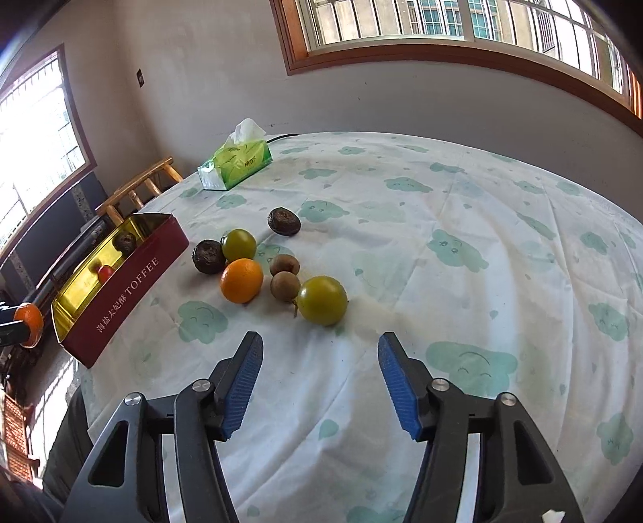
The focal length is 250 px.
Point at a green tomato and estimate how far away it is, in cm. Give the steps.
Position in the image: (322, 300)
Edges: (299, 289), (345, 310)
Size in the image = √((345 − 299)² + (310 − 289)²) = 51 px
Physical size ≈ 3.5 cm
Distance from the camera = focal length × physical size ÷ size in the image = 250 × 3.5 ÷ 51 = 17.2 cm
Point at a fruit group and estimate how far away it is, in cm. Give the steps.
Position in the image: (242, 278)
Edges: (235, 303), (247, 258)
Size in the image = √((247 − 235)² + (303 − 258)²) = 47 px
Physical size ≈ 4.0 cm
Distance from the camera = focal length × physical size ÷ size in the image = 250 × 4.0 ÷ 47 = 21.3 cm
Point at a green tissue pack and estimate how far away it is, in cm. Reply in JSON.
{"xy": [244, 153], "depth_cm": 43.1}
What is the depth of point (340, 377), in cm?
15.3
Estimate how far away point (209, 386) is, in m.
0.072
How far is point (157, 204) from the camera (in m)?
0.493
